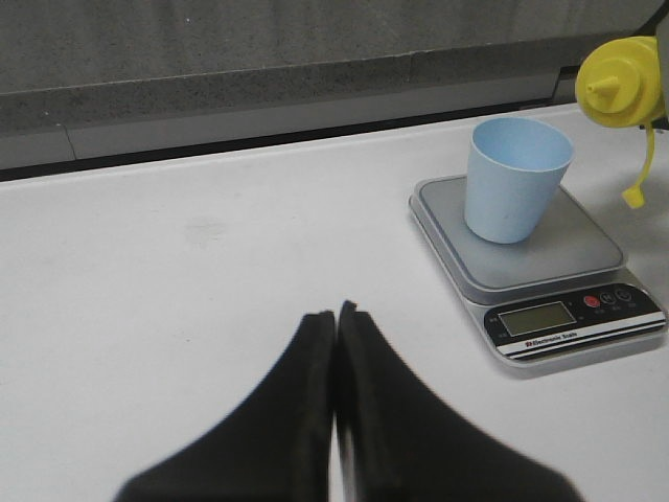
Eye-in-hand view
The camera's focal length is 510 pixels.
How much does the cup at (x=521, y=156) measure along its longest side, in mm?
About 101 millimetres.
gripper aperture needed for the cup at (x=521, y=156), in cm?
Somewhere near 6.6 centimetres.
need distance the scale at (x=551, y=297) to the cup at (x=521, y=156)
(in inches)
Around 4.6 inches, point to point.
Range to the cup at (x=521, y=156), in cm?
That's 42.6 centimetres.
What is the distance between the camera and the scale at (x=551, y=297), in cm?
40.6 centimetres from the camera.
